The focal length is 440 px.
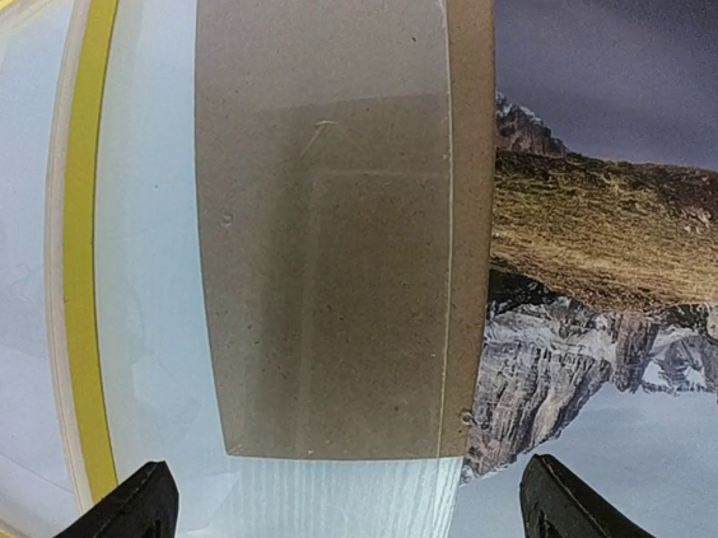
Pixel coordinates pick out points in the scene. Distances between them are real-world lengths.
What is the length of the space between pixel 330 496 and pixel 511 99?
0.524ft

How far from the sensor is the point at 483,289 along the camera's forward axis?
140mm

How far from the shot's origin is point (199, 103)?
16.9 centimetres

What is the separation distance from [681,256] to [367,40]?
0.453 ft

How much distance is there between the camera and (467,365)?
14.1 centimetres

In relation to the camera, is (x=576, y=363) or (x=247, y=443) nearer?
(x=576, y=363)

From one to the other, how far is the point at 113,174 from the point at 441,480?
19.2 centimetres

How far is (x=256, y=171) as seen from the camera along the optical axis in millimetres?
161

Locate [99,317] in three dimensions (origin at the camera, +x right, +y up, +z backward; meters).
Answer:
(-0.122, -0.023, -0.182)

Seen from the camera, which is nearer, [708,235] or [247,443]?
[708,235]

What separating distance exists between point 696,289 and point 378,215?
0.117m

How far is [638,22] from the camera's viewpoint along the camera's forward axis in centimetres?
12.5

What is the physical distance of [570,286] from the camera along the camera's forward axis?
0.132m

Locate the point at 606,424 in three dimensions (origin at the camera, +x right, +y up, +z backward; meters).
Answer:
(0.085, -0.053, -0.128)

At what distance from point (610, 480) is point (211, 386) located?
0.157m

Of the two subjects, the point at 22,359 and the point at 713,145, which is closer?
the point at 713,145

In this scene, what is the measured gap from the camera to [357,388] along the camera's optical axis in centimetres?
15.0

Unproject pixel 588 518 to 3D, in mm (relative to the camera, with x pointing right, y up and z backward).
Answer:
(43, -46, -65)

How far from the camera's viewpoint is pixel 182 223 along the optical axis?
0.170 meters

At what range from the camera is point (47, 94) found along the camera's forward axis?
0.653 ft

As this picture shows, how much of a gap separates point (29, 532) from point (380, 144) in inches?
13.05
